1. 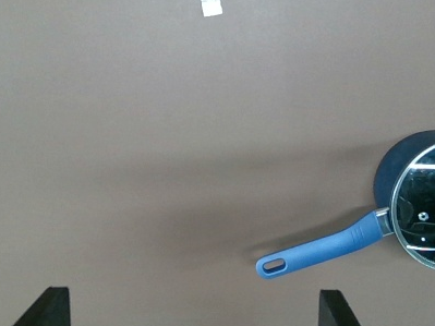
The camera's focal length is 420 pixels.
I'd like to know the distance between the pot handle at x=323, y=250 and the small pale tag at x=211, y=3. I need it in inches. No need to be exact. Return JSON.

{"result_in": 13}

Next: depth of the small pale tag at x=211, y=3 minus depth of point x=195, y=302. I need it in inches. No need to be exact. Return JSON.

{"result_in": -4}

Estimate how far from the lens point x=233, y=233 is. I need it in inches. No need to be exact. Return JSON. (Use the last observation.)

{"result_in": 24}

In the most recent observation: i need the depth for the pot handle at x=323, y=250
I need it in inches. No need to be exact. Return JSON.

{"result_in": 20}

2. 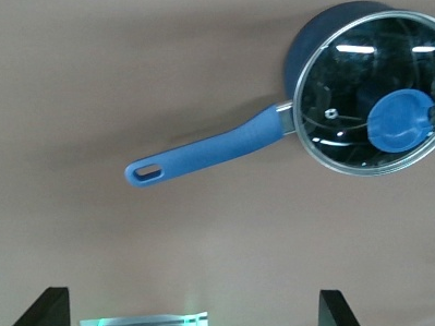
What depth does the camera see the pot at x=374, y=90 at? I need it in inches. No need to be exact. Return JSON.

{"result_in": 15}

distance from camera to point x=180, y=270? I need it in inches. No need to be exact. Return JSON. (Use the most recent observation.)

{"result_in": 24}

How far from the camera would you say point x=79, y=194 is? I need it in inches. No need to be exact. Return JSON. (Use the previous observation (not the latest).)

{"result_in": 24}

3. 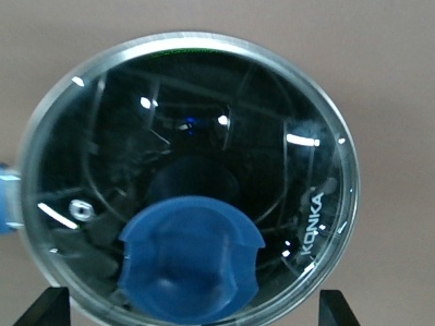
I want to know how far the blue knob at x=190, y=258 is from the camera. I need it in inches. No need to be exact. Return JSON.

{"result_in": 7}

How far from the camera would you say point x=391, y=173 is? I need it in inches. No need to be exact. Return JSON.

{"result_in": 12}

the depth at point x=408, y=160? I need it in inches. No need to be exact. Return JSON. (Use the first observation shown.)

{"result_in": 20}

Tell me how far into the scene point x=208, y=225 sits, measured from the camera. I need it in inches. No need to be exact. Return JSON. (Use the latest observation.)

{"result_in": 7}

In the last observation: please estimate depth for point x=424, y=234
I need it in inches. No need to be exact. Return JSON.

{"result_in": 13}

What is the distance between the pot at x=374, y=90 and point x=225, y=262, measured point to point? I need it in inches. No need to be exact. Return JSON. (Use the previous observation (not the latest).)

{"result_in": 13}

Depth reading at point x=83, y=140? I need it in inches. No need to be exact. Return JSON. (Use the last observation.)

{"result_in": 8}

